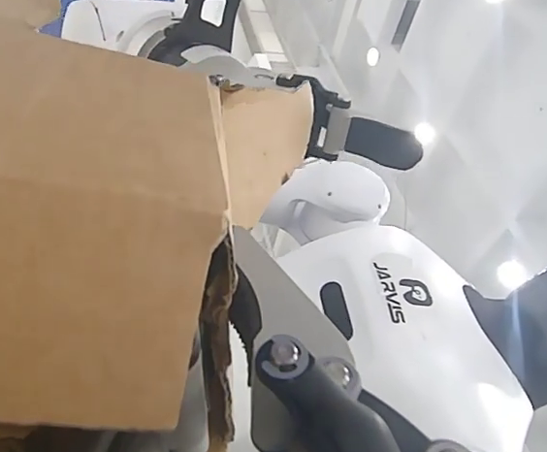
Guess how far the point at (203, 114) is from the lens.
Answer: 0.097 meters.
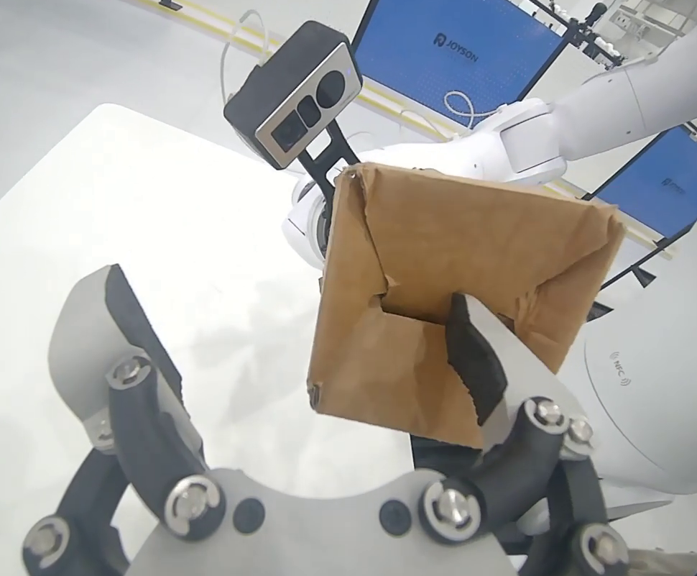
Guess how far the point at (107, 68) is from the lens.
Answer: 1.612 meters.
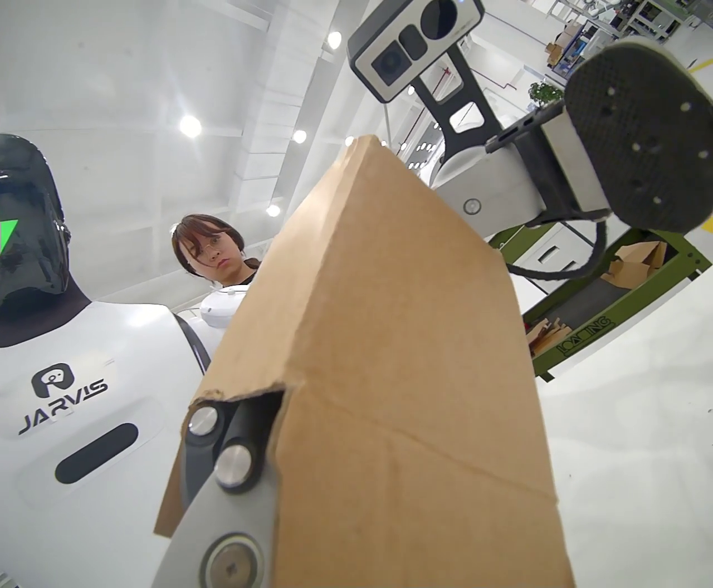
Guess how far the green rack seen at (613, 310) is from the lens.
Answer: 0.593 meters.
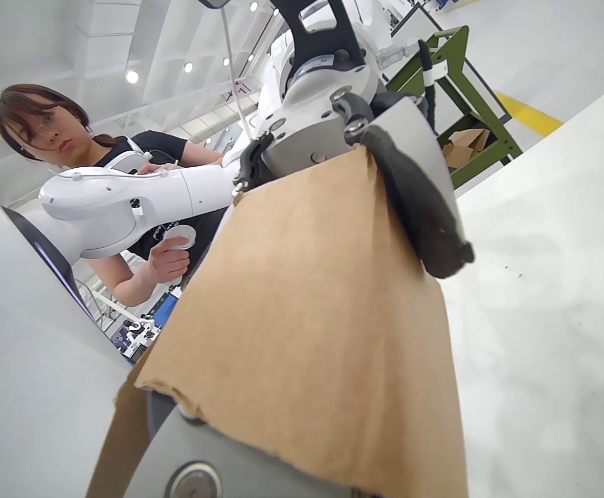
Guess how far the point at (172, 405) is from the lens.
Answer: 0.064 meters.
